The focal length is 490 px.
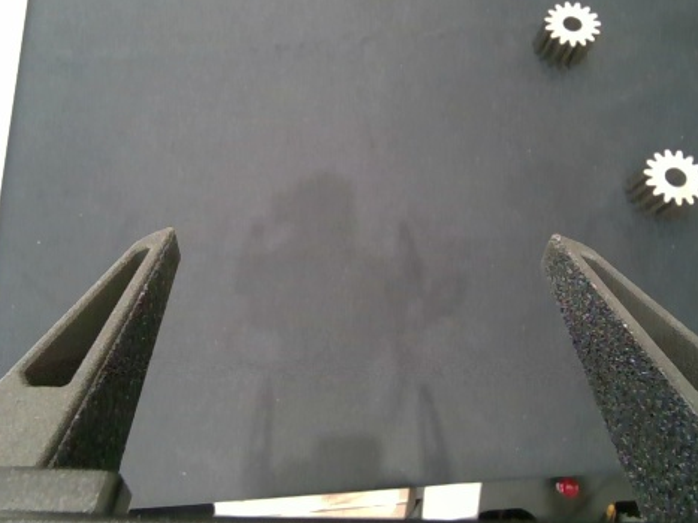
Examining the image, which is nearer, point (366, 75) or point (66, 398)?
point (66, 398)

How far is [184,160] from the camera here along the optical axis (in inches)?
14.78

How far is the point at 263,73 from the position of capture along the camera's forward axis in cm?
40.1

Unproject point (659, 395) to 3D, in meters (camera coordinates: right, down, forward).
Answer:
(0.052, 0.022, 0.084)

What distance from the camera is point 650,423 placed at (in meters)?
0.09

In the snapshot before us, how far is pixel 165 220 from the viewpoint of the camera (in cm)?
36.0

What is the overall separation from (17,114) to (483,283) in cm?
39.8

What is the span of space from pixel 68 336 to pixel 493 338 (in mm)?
298

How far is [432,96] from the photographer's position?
0.40 metres

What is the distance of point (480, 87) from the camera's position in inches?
15.69

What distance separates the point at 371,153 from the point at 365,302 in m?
0.12

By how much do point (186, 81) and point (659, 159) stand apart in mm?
367

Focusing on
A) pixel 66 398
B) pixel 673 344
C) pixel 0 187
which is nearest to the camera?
pixel 66 398

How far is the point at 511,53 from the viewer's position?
409mm

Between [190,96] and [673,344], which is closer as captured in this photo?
[673,344]

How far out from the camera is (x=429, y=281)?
0.35 m

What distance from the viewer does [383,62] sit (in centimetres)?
40.6

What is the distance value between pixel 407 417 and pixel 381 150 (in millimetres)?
199

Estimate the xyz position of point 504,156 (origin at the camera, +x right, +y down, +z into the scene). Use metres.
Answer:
(0.119, -0.081, 0.380)

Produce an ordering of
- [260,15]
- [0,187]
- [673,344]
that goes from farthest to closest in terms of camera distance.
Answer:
1. [260,15]
2. [0,187]
3. [673,344]

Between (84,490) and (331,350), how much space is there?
0.28 m

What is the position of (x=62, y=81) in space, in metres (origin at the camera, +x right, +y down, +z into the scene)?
(-0.244, -0.153, 0.395)

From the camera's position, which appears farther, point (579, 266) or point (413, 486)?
point (413, 486)
